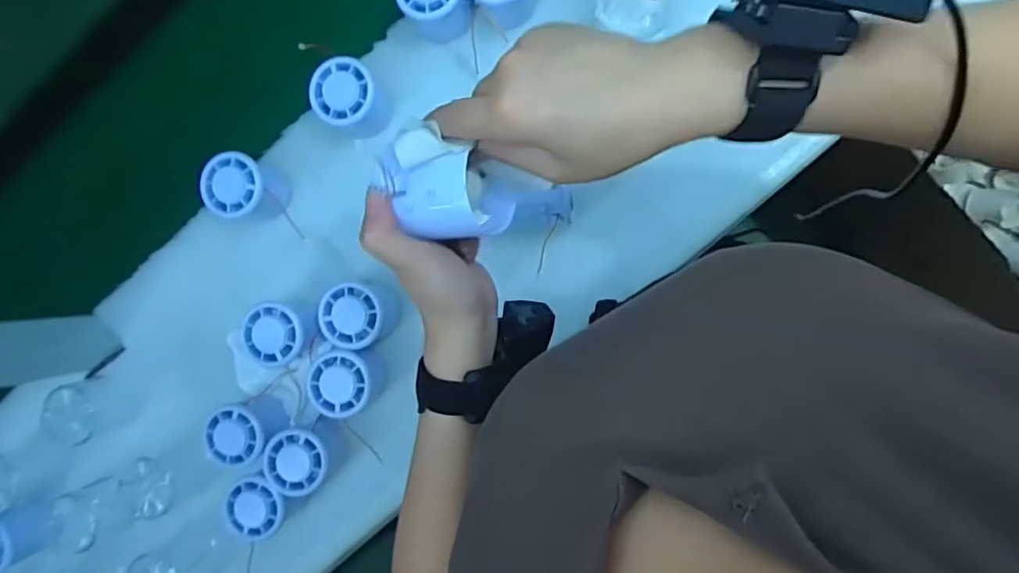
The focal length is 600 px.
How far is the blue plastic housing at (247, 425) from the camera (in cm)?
52.8
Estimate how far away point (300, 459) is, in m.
0.502
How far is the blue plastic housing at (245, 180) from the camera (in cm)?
53.4
